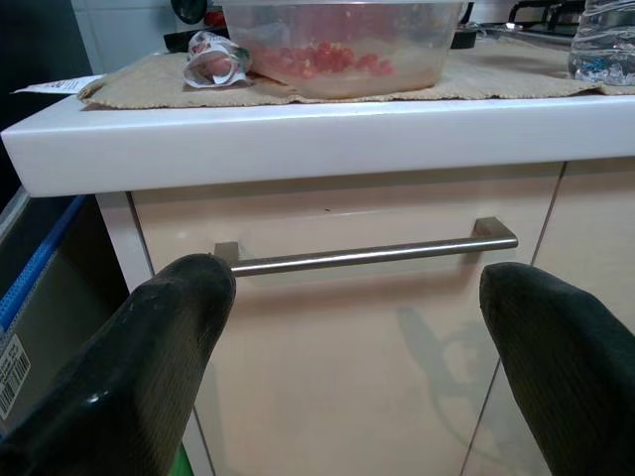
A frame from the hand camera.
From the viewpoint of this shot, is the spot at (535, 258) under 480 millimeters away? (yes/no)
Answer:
Yes
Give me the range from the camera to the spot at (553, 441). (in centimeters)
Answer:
About 7.2 centimeters
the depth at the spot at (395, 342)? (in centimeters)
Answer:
About 33.5 centimeters
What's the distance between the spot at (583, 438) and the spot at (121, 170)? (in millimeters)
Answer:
About 214 millimeters
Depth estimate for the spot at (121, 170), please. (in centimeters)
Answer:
About 20.6 centimeters
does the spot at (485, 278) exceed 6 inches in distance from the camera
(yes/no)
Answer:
No
